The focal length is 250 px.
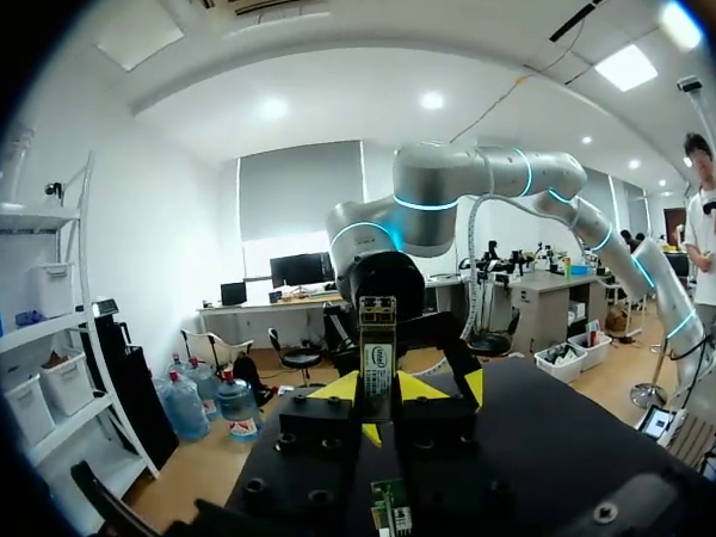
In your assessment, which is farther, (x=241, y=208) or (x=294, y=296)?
(x=241, y=208)

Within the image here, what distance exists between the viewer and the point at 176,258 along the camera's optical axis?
2028 millimetres

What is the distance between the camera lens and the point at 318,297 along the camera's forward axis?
7.844ft

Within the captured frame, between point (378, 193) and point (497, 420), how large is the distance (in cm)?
283.1

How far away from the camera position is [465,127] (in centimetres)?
244.4

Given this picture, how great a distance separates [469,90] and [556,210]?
2.01m

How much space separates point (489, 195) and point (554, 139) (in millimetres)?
3409

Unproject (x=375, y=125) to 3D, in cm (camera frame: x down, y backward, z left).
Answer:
(-162.5, -252.6, -16.9)

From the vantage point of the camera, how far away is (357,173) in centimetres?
289.7

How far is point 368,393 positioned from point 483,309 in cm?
256.9

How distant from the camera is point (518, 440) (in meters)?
0.29

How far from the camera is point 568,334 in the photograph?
159.7 cm

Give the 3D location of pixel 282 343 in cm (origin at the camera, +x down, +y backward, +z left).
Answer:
(92.4, -295.9, 96.2)

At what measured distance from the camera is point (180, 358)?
6.071ft

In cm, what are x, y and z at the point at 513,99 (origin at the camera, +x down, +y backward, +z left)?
(-165.0, -164.7, -143.6)

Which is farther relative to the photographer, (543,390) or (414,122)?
(414,122)

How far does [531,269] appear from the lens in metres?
2.43

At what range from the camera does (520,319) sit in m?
1.72

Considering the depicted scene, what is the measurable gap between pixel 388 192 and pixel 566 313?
2.33 metres

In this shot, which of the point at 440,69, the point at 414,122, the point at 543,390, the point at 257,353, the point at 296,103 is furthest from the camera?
the point at 257,353

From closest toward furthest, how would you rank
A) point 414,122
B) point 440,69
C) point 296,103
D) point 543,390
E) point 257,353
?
point 543,390 < point 440,69 < point 296,103 < point 414,122 < point 257,353

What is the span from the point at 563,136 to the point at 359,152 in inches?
107.41
